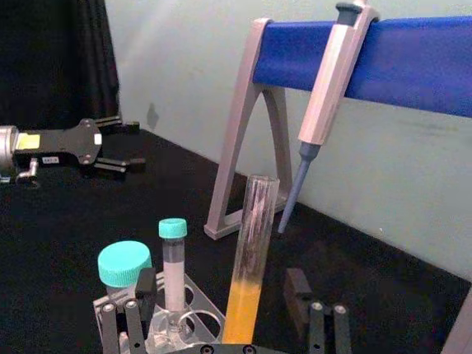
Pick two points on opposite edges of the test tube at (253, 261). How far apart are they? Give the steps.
Physical span ≈ 1.7 cm
Edges: (235, 258), (264, 263)
Span in the image = √((264 - 235)² + (263 - 258)²) = 29 px
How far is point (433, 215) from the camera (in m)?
0.381
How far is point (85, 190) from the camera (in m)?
0.581
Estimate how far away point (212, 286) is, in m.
0.361
